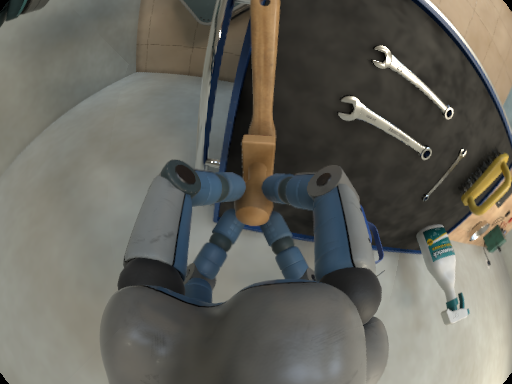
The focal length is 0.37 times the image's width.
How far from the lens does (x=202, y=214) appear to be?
1.248ft

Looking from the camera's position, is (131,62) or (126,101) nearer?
(126,101)

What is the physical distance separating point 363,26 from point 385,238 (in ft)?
1.49

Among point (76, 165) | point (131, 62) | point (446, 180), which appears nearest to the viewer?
point (446, 180)

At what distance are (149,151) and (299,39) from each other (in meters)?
0.47

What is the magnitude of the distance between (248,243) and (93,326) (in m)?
0.34

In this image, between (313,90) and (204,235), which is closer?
(313,90)

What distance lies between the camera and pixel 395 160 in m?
0.23

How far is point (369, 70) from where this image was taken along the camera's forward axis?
151 millimetres

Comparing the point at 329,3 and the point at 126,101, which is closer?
the point at 329,3

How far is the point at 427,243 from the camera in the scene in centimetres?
31.9

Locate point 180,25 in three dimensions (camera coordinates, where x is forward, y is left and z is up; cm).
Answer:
(73.7, 44.3, 97.7)

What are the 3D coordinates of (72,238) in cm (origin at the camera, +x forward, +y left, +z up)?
(24.8, 37.8, -9.6)

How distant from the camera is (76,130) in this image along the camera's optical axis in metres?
0.45

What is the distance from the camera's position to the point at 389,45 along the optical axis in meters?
0.12

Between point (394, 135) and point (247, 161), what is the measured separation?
19.9 centimetres

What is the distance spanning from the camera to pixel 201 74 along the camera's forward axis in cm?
98.3

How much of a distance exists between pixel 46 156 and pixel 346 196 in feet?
2.59

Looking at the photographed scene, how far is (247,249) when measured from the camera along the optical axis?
35.3cm

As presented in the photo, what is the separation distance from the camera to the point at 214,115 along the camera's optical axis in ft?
2.21

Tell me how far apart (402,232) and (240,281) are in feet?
1.33

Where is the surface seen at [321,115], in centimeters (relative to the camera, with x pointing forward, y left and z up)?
(20.3, -7.8, 9.1)

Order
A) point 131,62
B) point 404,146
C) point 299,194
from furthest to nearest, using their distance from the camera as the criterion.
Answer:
point 131,62 > point 404,146 > point 299,194
